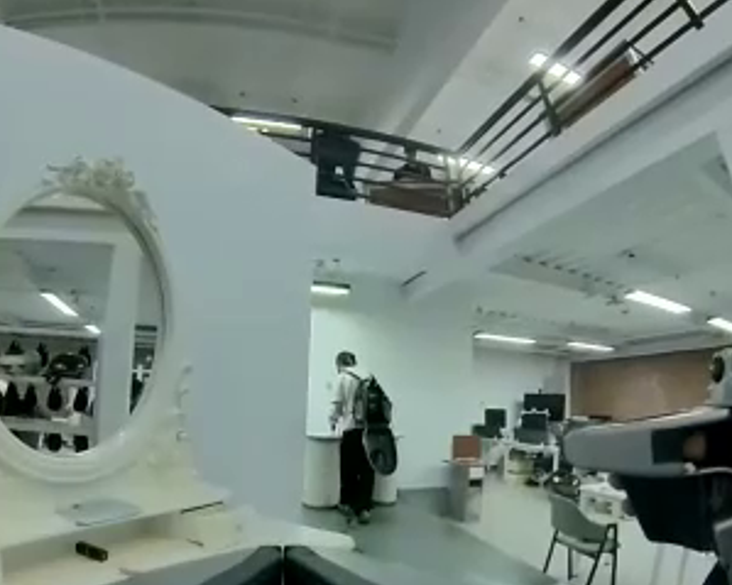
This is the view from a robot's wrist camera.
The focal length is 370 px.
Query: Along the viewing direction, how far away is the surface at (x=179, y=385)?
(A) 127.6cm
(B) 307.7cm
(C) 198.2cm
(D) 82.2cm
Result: (D)
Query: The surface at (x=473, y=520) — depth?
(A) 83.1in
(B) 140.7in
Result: (B)
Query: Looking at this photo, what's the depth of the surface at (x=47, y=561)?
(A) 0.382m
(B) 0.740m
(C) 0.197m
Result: (A)
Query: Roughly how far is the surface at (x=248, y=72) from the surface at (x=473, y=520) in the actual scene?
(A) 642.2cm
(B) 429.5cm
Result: (A)
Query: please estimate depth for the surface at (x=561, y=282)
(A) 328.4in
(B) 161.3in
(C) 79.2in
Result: (B)
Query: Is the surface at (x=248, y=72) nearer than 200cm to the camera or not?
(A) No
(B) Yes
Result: (A)
